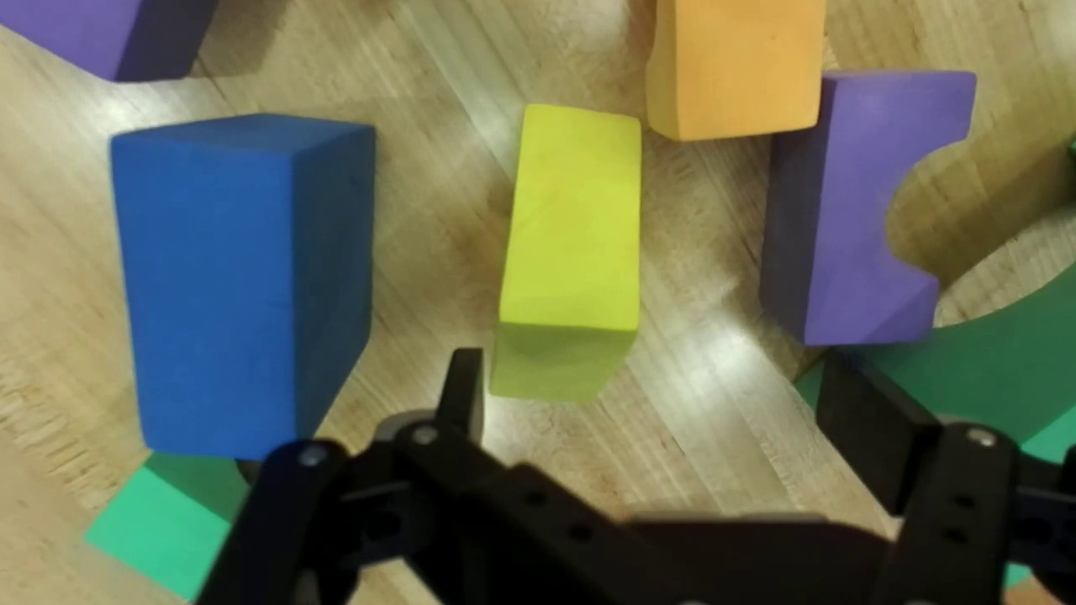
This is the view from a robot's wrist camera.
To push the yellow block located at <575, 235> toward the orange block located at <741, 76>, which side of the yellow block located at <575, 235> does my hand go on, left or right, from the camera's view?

left

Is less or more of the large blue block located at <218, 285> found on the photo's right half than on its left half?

less

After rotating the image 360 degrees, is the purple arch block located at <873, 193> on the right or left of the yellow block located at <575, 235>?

right

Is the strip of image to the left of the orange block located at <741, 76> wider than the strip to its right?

yes

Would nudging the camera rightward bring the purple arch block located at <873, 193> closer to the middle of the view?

yes

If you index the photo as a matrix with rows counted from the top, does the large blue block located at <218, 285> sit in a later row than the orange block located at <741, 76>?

yes

